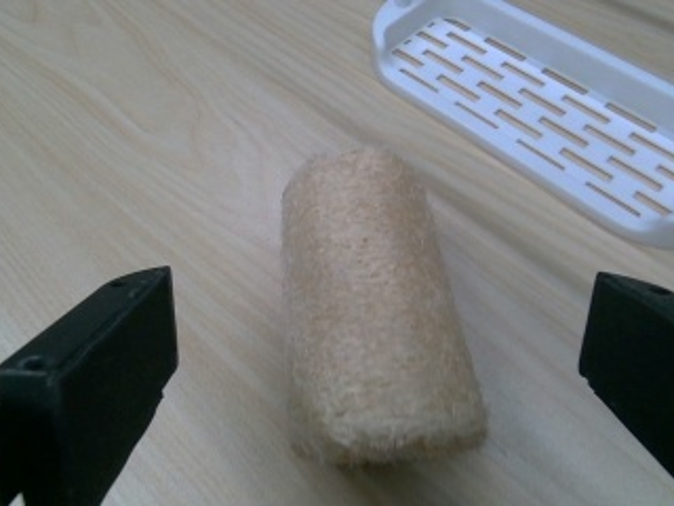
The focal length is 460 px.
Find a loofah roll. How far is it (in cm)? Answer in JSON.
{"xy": [375, 306], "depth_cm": 10.5}
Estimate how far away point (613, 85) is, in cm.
19.2
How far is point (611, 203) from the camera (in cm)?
16.9
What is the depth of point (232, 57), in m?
0.22
